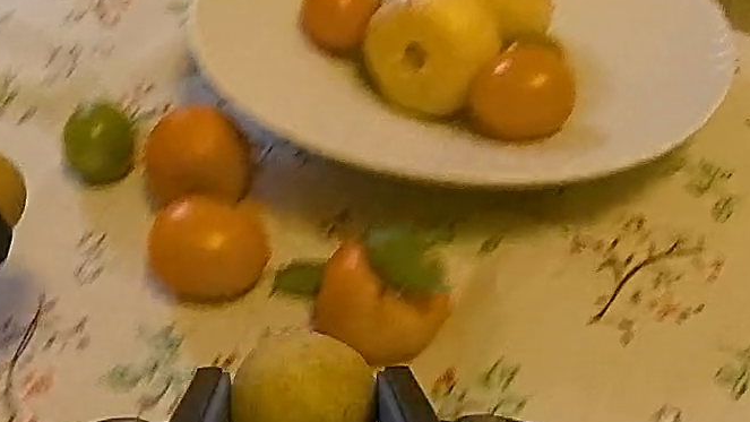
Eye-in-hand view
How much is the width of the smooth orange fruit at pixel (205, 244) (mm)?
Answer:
The smooth orange fruit at pixel (205, 244) measures 39 mm across.
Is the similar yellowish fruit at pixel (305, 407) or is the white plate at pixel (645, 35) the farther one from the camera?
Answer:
Of the two, the similar yellowish fruit at pixel (305, 407) and the white plate at pixel (645, 35), the farther is the white plate.
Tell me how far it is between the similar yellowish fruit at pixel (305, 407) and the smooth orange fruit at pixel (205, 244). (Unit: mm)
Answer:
distance from the similar yellowish fruit at pixel (305, 407) to the smooth orange fruit at pixel (205, 244) is roughly 134 mm
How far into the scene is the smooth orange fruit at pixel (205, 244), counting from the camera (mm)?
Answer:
The camera is separated from the smooth orange fruit at pixel (205, 244) by 259 mm.
